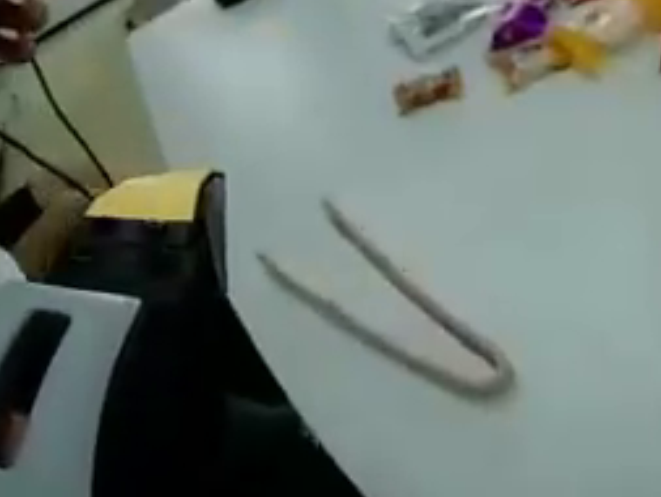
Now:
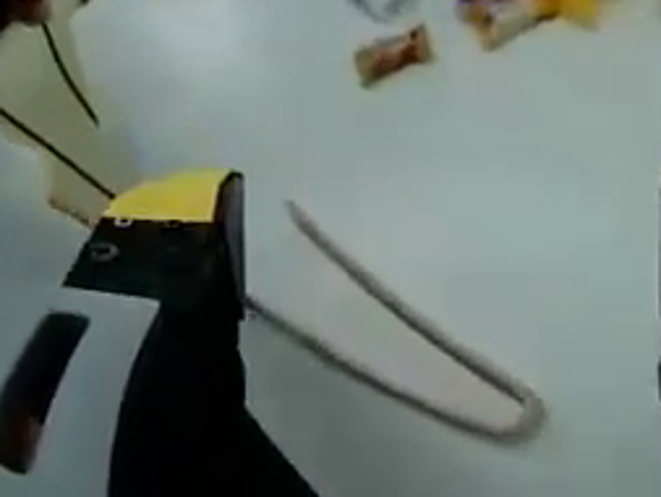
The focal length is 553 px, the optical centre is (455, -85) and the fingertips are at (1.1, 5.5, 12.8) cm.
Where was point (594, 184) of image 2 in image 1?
[594, 215]
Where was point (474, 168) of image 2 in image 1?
[486, 187]
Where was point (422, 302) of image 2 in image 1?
[426, 284]
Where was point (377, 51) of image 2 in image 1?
[414, 87]
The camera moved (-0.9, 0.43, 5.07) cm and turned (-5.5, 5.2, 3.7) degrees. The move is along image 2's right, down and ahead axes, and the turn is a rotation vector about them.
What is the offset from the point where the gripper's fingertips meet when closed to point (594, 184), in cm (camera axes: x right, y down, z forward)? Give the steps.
Same point in image 1: (594, 215)
Lens distortion: large, but it mostly cancels out here
Corrected for the turn = (594, 215) rotated by (5.5, -5.2, -3.7) degrees = (553, 137)
Parallax in y = 137 − 184 = -47 px
Pixels from centre = 137 − (-85) = 222 px
Depth = (focal length × move down − pixels from centre × move ahead) / parallax = (553 × 0.43 − 222 × 5.07) / (-47) = (237.79 − 1125.54) / (-47) = -887.75 / (-47) = 18.9 cm
Right of the camera ≈ 5.3 cm
Down from the camera ≈ 10.2 cm
From the fingertips = (right, down, depth) − fingertips = (5.3, 10.2, 18.9) − (1.1, 5.5, 12.8) = (4.2, 4.7, 6.1) cm
Would closing now pinch that exact spot? no
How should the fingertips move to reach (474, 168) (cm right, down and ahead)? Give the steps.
Same point in image 1: (486, 187)
Lens distortion: too large to triangulate
Estimated depth ≈ 21.4 cm
Right of the camera ≈ 0.8 cm
Down from the camera ≈ 10.5 cm
From the fingertips = (right, down, depth) − fingertips = (0.8, 10.5, 21.4) − (1.1, 5.5, 12.8) = (-0.3, 5.0, 8.6) cm
Would closing now pinch that exact spot? no
